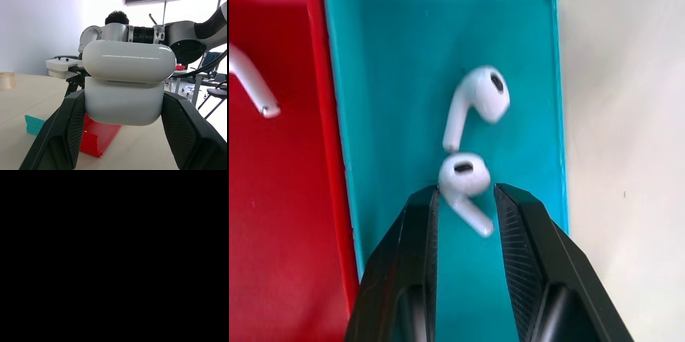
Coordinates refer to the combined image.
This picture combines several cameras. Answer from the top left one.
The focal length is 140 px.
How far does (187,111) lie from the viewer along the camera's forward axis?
6.7 cm

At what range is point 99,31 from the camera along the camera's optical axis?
25.2 cm

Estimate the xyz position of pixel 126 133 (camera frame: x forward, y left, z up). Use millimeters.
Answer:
(306, -29, -106)

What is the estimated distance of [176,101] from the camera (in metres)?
0.078

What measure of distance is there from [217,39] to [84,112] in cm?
26.9

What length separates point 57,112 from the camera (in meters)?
0.067

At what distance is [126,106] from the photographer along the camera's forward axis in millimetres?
84

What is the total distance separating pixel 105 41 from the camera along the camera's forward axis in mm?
79

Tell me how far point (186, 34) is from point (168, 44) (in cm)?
3.2

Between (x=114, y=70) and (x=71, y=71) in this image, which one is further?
(x=71, y=71)

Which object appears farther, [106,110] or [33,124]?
[33,124]

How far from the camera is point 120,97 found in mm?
84

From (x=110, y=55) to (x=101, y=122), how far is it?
0.147ft

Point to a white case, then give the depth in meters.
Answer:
(128,87), 0.085 meters

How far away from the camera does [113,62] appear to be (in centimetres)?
7.4

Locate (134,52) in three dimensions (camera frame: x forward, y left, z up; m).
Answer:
(0.075, -0.011, 0.018)

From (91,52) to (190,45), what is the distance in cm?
23.8
